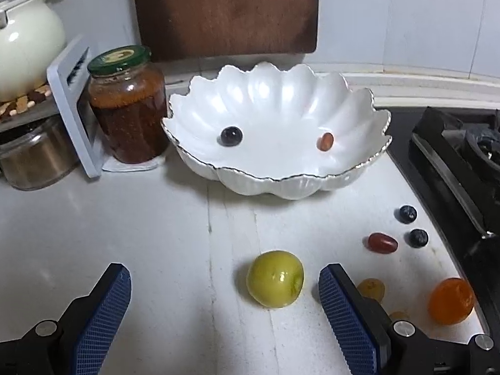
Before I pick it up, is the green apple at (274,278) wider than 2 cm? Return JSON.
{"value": true}
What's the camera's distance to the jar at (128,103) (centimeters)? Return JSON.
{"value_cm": 33.3}
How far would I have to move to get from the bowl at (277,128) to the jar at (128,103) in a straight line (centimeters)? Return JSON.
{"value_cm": 21.2}
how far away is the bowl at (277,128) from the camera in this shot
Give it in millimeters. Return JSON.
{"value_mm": 430}
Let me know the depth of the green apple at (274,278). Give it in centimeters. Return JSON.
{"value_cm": 22.3}
